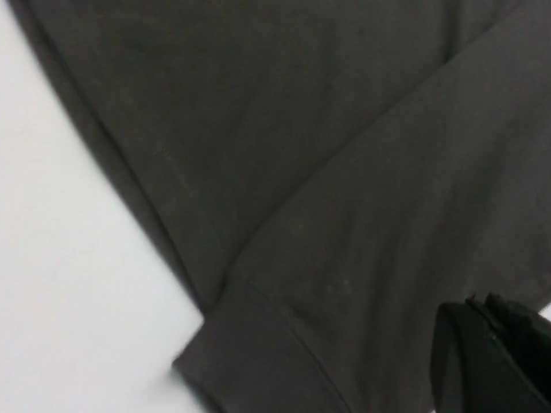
Q: Where along the depth axis is pixel (105, 88), counting from the camera (cm)? Round it.
A: 30 centimetres.
Q: What is the distance between the camera and pixel (331, 244) (cm)? Round it.
A: 29 centimetres.
Q: distance camera pixel (294, 25)
[cm] Round it.
A: 33 centimetres.
Q: Need depth of pixel (438, 27) from the camera. [cm] Round it.
A: 35 centimetres.
Q: I'd like the distance from the camera to pixel (237, 38). [cm] Round it.
A: 32 centimetres.
Q: If I drew a straight line from pixel (438, 27) to pixel (237, 38), how long would it be (cm)? Round it.
A: 14 centimetres.
